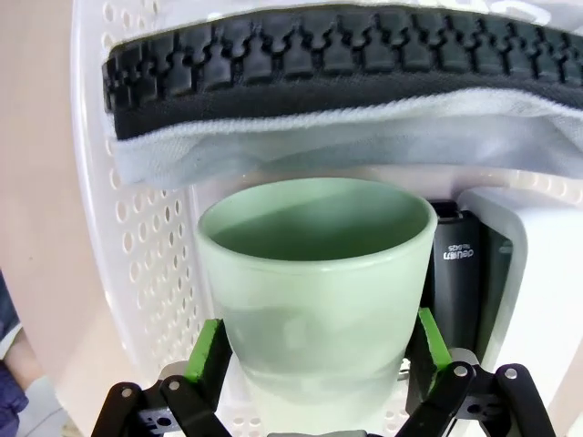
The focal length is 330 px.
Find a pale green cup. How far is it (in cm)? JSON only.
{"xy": [276, 240], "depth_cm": 13.4}
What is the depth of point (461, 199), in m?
0.164
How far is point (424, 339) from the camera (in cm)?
11.4
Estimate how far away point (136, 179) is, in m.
0.104
